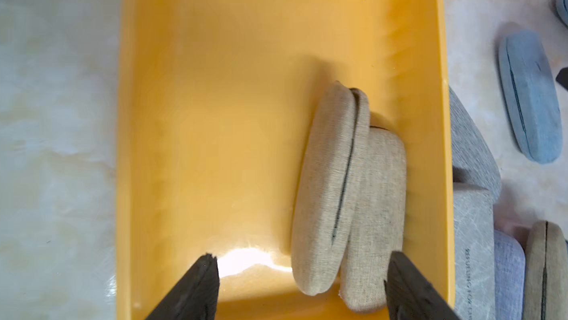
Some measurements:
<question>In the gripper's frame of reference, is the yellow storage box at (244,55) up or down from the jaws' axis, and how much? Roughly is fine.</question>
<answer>up by 3 cm</answer>
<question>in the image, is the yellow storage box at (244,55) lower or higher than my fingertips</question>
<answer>higher</answer>
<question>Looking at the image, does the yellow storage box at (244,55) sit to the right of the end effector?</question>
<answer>no</answer>
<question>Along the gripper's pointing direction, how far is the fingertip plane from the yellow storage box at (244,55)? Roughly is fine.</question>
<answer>18 cm</answer>
